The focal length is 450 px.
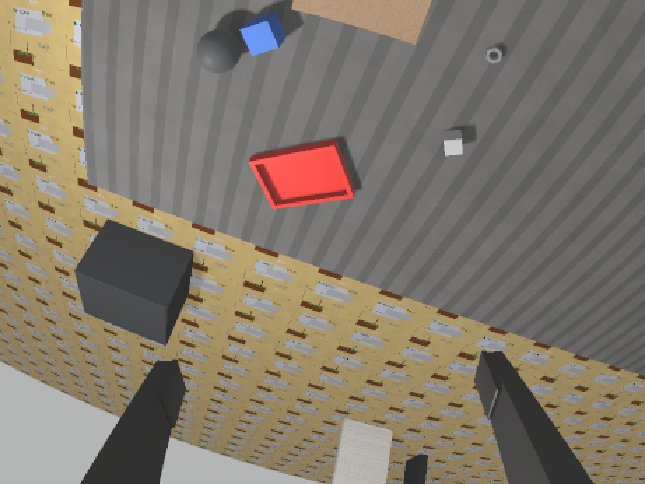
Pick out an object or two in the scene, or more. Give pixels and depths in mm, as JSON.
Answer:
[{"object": "nut", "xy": [493, 49], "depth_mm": 329}, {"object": "ball", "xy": [218, 51], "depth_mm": 344}, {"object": "tray", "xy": [304, 175], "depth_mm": 470}, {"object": "block", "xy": [263, 34], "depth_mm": 339}]

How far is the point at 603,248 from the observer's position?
46.3 cm

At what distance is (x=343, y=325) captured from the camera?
1939mm

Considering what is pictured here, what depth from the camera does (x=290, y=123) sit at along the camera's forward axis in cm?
43.0

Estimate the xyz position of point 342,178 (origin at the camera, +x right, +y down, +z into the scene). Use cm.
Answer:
(2.0, -6.4, 45.3)

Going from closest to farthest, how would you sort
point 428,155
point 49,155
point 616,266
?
point 428,155
point 616,266
point 49,155

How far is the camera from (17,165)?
1.582 meters

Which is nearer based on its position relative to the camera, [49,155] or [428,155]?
[428,155]

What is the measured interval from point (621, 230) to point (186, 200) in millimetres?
519

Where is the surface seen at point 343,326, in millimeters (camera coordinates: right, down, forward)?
(92, 370, 1947)

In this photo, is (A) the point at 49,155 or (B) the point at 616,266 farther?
(A) the point at 49,155

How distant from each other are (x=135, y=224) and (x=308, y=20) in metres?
1.551

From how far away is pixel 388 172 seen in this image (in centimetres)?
45.1

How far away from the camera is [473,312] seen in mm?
592

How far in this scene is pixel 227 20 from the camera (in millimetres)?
359

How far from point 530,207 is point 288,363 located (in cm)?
201.0

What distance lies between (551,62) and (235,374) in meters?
2.501

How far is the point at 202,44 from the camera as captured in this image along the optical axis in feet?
1.132
